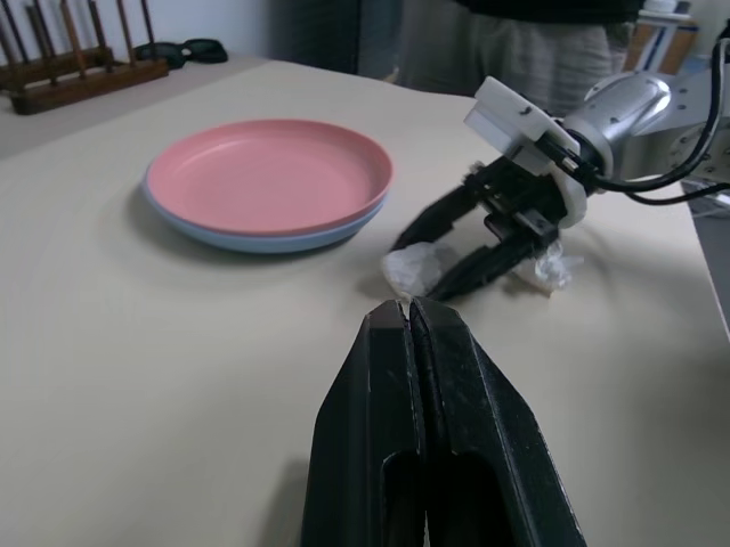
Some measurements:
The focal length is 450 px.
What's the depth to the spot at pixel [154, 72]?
about 629 mm
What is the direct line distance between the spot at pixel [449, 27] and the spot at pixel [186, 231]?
about 730 mm
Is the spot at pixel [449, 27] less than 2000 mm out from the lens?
yes
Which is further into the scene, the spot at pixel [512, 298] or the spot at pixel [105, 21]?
the spot at pixel [105, 21]
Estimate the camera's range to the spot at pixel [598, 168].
about 269 mm
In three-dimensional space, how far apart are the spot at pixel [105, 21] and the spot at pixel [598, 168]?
about 731 mm
